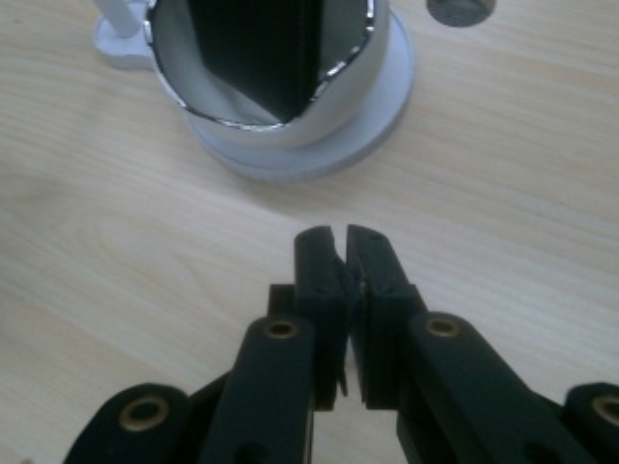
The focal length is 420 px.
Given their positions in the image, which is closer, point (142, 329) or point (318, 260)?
point (318, 260)

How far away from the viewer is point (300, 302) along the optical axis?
0.076 metres

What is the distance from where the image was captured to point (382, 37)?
0.690ft

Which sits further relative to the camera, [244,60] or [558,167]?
[558,167]

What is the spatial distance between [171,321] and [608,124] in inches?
11.83

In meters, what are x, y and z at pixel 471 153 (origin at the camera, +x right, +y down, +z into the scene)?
(0.103, -0.050, 0.271)

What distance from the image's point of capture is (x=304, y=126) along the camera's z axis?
21.8 centimetres

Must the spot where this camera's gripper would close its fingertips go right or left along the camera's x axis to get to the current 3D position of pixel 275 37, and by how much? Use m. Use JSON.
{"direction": "left", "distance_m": 0.022}

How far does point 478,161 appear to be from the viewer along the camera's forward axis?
26.9cm

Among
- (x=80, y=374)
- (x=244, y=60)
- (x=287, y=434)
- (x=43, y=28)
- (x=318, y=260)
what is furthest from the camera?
(x=43, y=28)

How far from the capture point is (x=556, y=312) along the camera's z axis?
0.773ft

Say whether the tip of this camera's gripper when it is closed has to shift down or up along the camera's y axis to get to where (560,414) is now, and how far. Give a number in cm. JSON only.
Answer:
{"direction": "down", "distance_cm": 1.9}

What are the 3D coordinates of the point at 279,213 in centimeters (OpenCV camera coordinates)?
(-2.0, -1.2, 27.6)

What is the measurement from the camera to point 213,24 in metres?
0.232

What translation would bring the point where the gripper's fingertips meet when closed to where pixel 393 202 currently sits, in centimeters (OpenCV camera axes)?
(4.7, -2.5, 15.5)

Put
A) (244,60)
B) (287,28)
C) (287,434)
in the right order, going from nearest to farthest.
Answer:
(287,434) → (287,28) → (244,60)

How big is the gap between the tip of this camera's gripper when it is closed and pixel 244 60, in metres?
0.160

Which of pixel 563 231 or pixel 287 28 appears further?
pixel 563 231

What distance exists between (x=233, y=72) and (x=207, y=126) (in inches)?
1.59

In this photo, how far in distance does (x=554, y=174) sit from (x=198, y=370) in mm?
247

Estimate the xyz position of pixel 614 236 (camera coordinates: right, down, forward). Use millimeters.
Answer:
(174, 3, 244)

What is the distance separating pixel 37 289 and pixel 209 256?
12.5 centimetres

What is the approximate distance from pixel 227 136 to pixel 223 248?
0.254ft

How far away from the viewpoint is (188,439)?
55 millimetres

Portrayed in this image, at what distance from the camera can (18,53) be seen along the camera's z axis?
0.355 meters

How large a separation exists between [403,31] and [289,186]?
0.132 metres

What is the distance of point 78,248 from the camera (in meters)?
0.288
